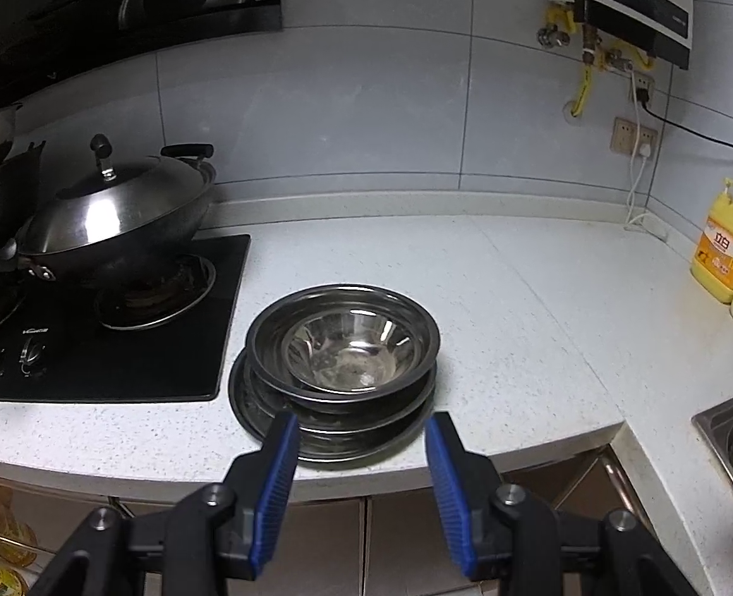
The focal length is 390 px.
Input: Which is closer: pixel x=670, y=117, pixel x=345, y=580?
A: pixel x=345, y=580
B: pixel x=670, y=117
Output: A: pixel x=345, y=580
Input: Which is closer: pixel x=436, y=214, pixel x=441, y=52?
A: pixel x=436, y=214
B: pixel x=441, y=52
Output: B: pixel x=441, y=52
Input: Which is closer: pixel x=618, y=469, pixel x=414, y=552?
A: pixel x=414, y=552
B: pixel x=618, y=469
Output: B: pixel x=618, y=469
Input: How much distance lies between pixel x=436, y=214 and pixel x=441, y=52, point to point?
A: 49.5 centimetres
B: 33.5 centimetres
Output: B: 33.5 centimetres
Input: How far from the camera would you say pixel x=37, y=361 is?
A: 130.0 centimetres
B: 57.9 centimetres
C: 86.7 centimetres
D: 38.6 centimetres
Output: D: 38.6 centimetres
Input: Now find how far pixel x=670, y=117 is from pixel x=37, y=361.
A: 212.4 centimetres
B: 139.8 centimetres
C: 92.1 centimetres
Output: B: 139.8 centimetres
Input: So how far is pixel x=618, y=469 from pixel x=414, y=552?
A: 33.4 centimetres
B: 70.0 centimetres
C: 147.0 centimetres
D: 308.7 centimetres
Output: A: 33.4 centimetres
